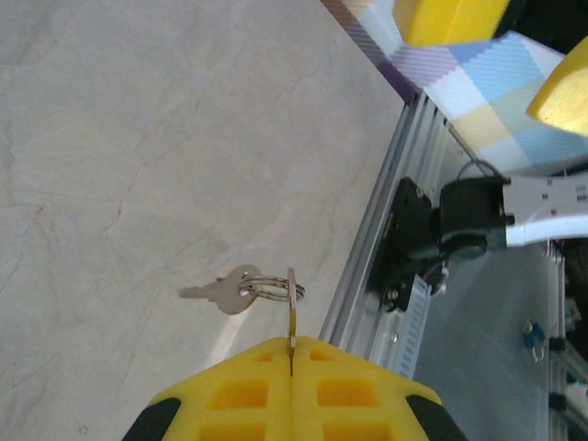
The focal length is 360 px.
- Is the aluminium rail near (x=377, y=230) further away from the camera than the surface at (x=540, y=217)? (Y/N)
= Y.
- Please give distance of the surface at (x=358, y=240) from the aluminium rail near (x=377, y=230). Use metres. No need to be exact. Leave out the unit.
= 0.04
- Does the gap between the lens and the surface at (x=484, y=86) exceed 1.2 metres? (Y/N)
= N.
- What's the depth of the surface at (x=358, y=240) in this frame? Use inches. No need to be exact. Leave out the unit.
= 18
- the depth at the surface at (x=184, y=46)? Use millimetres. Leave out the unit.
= 375
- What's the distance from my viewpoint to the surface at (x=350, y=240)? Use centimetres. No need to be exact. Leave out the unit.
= 45
